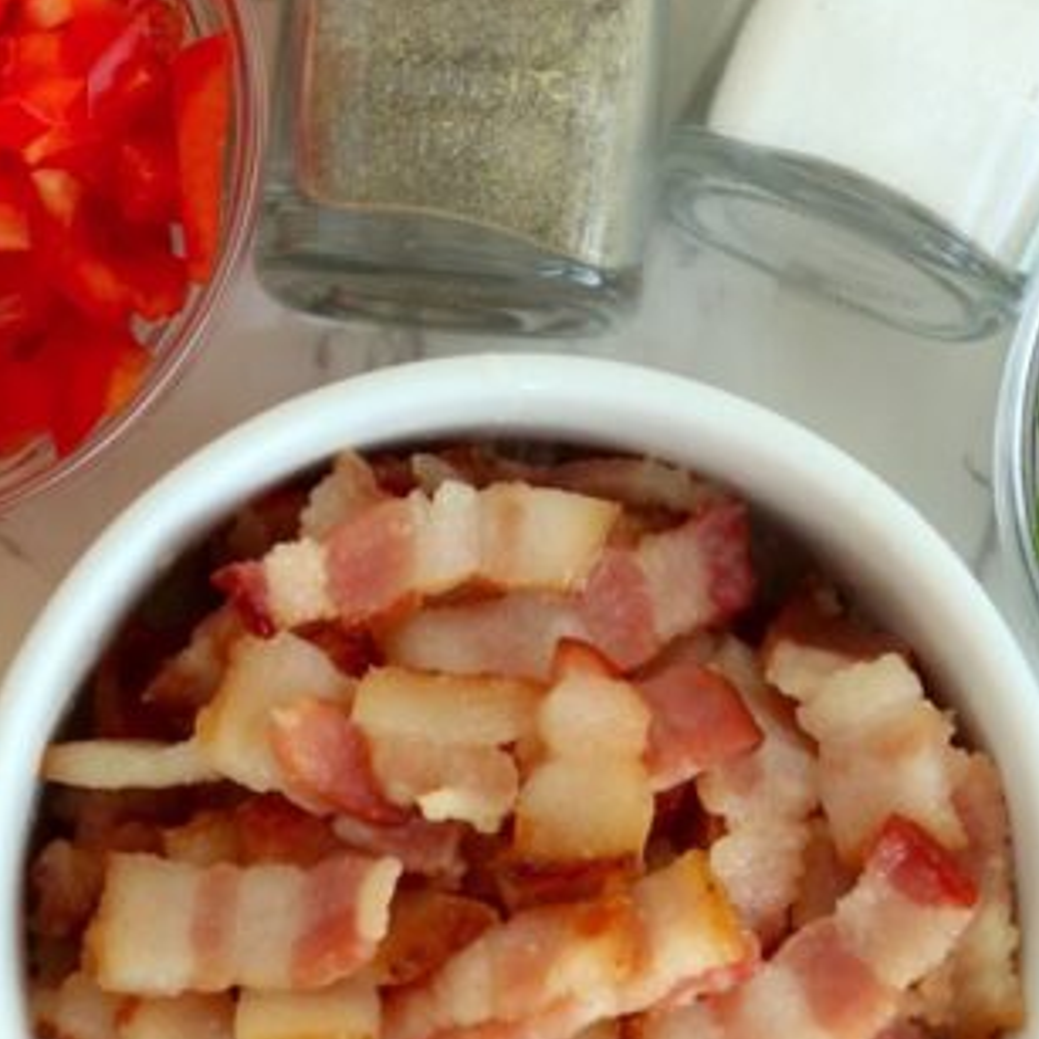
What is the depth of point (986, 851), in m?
0.480
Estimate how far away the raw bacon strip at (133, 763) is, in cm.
49.0
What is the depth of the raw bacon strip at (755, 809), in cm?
48.6
